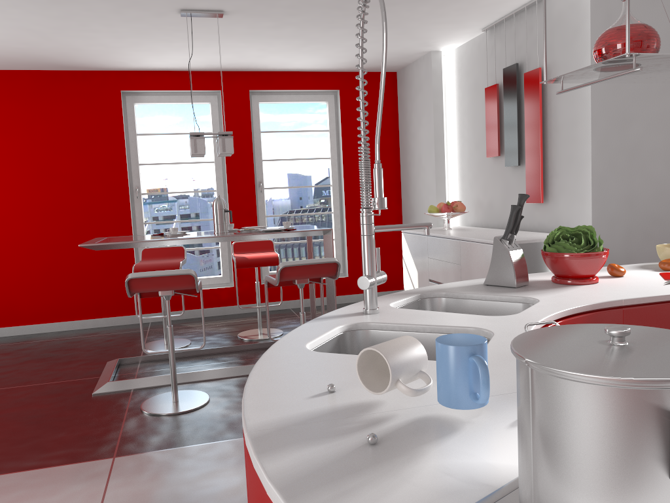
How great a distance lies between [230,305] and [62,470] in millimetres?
3620

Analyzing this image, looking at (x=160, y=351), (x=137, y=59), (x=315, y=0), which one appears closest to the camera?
(x=160, y=351)

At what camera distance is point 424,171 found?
19.9 ft

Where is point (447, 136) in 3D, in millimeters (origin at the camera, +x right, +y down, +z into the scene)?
(1158, -1178, 5951)

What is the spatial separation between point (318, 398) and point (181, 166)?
18.3 ft

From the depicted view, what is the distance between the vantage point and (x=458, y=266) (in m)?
4.42

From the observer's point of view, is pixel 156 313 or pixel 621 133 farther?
pixel 156 313

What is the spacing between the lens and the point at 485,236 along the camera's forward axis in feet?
14.2

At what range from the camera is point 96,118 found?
5.85 m

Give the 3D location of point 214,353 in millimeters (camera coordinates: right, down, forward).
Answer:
(-979, 835, 4730)

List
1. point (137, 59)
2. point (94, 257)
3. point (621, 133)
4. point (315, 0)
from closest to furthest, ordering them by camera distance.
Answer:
point (621, 133)
point (315, 0)
point (137, 59)
point (94, 257)

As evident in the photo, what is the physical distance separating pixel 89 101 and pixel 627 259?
200 inches

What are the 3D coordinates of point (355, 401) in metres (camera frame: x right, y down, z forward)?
(0.04, 0.26, 1.00)

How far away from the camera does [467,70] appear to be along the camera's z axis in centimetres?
545

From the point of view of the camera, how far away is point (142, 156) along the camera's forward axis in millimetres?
6112

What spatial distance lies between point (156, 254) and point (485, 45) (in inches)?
136

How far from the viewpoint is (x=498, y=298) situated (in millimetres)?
1921

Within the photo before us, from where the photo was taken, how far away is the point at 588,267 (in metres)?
2.01

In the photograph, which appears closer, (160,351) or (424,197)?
(160,351)

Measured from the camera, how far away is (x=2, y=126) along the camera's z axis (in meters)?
5.65

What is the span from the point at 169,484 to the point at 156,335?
3.13 m

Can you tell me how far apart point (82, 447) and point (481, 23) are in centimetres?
428

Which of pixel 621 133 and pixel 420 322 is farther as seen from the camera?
pixel 621 133
